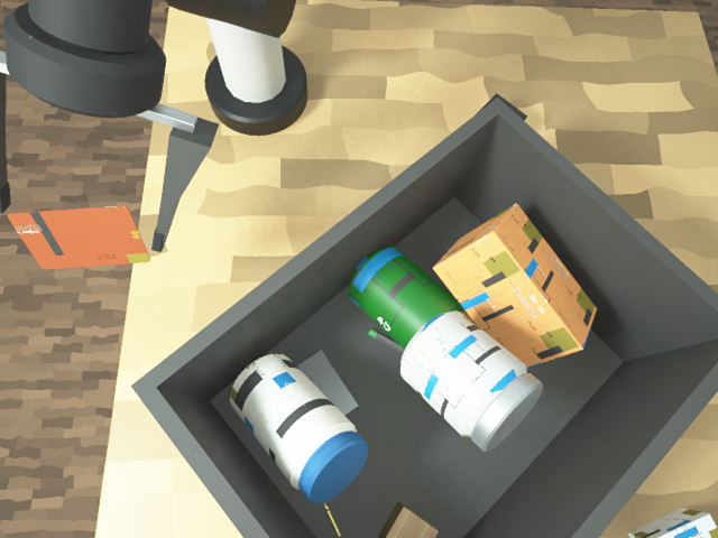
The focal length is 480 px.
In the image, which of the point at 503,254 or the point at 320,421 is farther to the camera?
the point at 503,254

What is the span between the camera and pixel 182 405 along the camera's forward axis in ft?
1.26

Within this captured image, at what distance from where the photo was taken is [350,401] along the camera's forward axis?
0.49 m

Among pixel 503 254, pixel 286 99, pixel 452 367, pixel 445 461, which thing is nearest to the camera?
pixel 452 367

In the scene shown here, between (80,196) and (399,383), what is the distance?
1.31 meters

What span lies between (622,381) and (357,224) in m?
0.33

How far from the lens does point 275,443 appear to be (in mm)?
391

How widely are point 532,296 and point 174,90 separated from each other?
519 millimetres

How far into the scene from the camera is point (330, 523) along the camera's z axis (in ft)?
1.57

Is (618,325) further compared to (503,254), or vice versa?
(618,325)

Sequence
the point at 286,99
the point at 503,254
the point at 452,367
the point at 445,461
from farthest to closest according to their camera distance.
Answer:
1. the point at 286,99
2. the point at 445,461
3. the point at 503,254
4. the point at 452,367

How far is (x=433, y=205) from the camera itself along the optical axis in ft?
1.83

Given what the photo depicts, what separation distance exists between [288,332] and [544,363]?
28.9 cm

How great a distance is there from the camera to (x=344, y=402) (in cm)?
48.8

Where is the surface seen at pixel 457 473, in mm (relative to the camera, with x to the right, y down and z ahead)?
(102, 213, 502)

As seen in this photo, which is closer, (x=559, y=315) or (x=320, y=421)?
(x=320, y=421)

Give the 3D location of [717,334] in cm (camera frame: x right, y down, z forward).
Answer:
(30.8, 5.6, 41.4)

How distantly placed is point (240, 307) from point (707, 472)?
1.721 ft

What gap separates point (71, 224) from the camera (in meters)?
0.35

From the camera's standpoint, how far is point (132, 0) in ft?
0.80

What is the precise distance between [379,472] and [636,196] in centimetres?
47.2

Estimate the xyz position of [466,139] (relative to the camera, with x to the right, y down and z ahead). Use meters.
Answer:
(0.097, -0.117, 0.437)

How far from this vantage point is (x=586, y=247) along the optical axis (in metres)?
0.47
